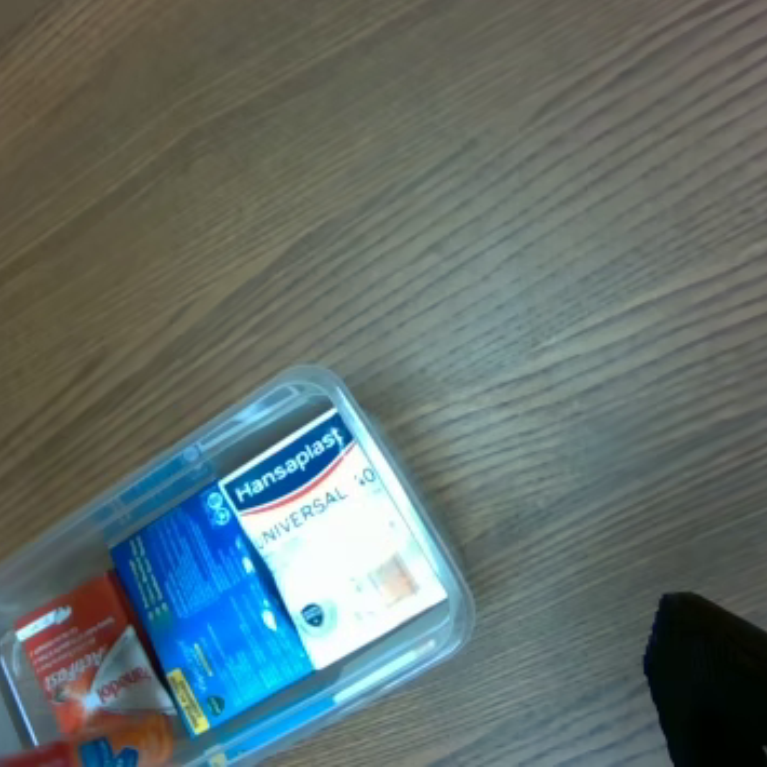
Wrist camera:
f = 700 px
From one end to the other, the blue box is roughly 10.9 cm.
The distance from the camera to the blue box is 37.8 cm.
